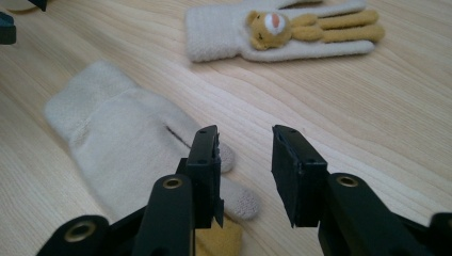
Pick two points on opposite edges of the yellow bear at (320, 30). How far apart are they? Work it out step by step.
Physical size ≈ 13.2 cm
Endpoints: (251, 30), (383, 30)
Size in pixels = 383 - 251 = 132 px
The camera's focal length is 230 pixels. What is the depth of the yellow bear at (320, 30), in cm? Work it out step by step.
Depth = focal length · physical size / size in pixels = 230 · 13.2 / 132 = 23.0 cm
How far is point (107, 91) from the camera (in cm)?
19.5
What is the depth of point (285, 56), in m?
0.224
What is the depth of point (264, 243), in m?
0.159
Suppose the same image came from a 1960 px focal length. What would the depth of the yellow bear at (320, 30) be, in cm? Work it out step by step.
Depth = focal length · physical size / size in pixels = 1960 · 13.2 / 132 = 196.0 cm
